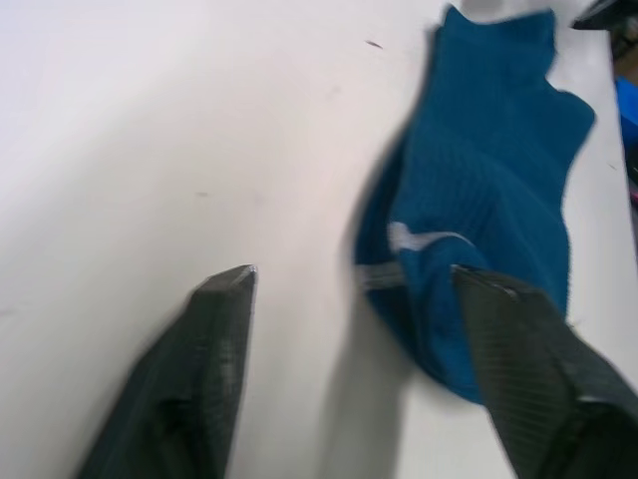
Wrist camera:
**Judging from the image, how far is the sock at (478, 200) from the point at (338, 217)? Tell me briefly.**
About 4.5 cm, straight-line.

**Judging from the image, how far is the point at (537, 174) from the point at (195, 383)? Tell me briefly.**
About 16.3 cm, straight-line.

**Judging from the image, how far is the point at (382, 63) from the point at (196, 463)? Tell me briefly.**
About 18.1 cm, straight-line.

